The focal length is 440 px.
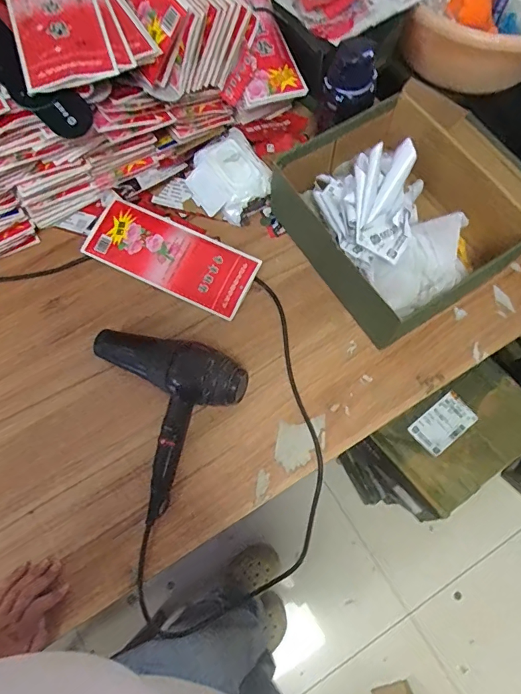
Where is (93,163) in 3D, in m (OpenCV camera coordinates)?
(-0.278, -0.305, 0.721)

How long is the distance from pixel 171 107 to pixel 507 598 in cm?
145.3

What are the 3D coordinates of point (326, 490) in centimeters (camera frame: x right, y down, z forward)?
(19.3, 41.8, 128.6)

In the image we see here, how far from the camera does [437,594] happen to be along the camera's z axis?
1224 mm

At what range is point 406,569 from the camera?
4.055 feet

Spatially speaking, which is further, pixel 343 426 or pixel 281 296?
pixel 281 296

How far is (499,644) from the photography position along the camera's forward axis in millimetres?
1175

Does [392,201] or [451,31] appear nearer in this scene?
[392,201]

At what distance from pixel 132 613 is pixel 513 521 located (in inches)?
42.69

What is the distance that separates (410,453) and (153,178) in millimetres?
723

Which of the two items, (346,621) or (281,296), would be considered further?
(346,621)

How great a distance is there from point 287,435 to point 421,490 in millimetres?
364

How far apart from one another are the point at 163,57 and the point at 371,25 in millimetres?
379

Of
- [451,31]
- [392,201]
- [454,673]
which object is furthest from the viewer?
[454,673]

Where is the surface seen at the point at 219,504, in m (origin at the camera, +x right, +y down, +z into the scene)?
(-0.059, 0.226, 0.632)

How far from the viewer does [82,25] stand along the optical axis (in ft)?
2.029

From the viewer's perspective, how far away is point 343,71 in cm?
66.7

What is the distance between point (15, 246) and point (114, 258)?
0.175 meters

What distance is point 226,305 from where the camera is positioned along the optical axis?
0.728m

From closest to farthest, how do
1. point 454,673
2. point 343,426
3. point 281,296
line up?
point 343,426
point 281,296
point 454,673

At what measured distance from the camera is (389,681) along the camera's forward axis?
1.163m

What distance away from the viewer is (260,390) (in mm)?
687

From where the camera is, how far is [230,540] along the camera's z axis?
125.7 centimetres
